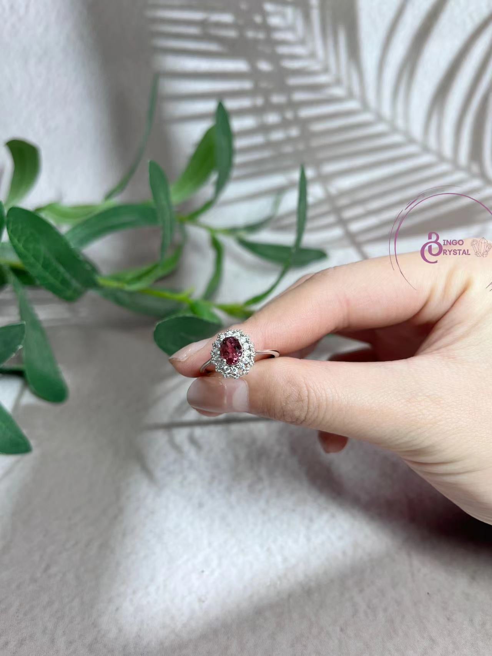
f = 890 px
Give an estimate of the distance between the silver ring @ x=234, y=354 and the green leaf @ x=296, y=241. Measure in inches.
2.5 in.
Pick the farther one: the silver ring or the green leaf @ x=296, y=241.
The green leaf.
